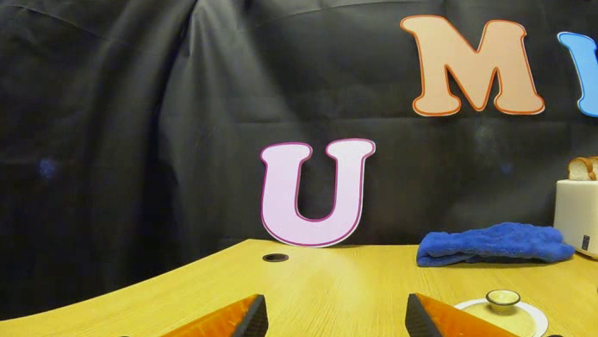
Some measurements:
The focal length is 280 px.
**Question:** distance from camera to the surface at [440, 99] in m? Answer in a sentence.
**Answer:** Looking through the camera, the surface at [440, 99] is about 0.577 m away.

**Question:** How far are the surface at [321, 69] and the surface at [162, 170] from each other in m? Answer in a sentence.
**Answer:** A string stretched from the surface at [321, 69] to the surface at [162, 170] would measure 0.501 m.

**Question:** Between the surface at [175, 165] and the surface at [473, 289], how far is it in m? Answer in a sentence.
**Answer:** The actual distance between the surface at [473, 289] and the surface at [175, 165] is close to 0.678 m.

**Question:** What distance separates the surface at [162, 170] from the camera in m? Answer in a sentence.
**Answer:** Looking through the camera, the surface at [162, 170] is about 0.631 m away.

